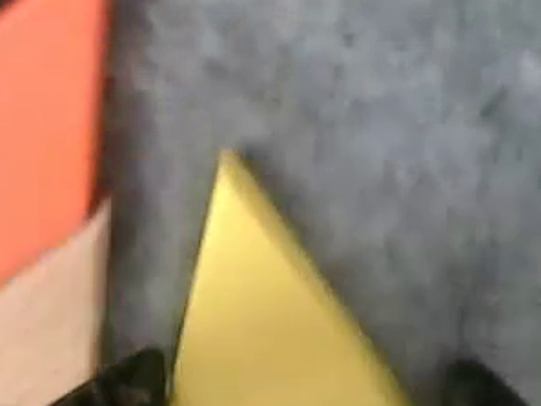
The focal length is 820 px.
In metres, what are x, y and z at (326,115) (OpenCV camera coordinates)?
(0.007, -0.010, 0.101)

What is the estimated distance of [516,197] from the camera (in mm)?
106

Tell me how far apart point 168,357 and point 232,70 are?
0.044 meters

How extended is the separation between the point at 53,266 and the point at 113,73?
0.025 metres

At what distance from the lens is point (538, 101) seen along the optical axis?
10.0cm

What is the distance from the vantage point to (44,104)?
0.092 metres

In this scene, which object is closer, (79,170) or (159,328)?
(79,170)

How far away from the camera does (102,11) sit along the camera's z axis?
0.089 m

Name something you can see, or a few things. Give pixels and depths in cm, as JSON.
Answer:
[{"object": "yellow triangle", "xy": [268, 394], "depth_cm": 11.4}, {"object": "tan triangle", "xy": [4, 343], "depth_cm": 10.8}]

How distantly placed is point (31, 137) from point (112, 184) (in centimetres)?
1.5

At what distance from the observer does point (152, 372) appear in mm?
111

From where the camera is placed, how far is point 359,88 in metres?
0.099

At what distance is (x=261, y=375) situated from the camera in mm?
113

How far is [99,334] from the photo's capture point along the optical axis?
0.109 m

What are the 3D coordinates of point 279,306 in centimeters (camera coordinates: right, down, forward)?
(0.1, 1.4, 10.8)
